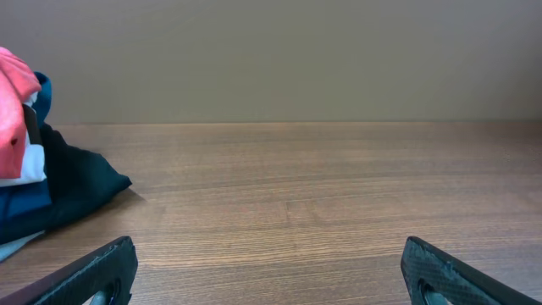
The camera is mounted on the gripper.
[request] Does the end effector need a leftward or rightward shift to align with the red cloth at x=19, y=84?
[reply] Left.
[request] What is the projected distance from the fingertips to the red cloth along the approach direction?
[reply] 21.7 cm.
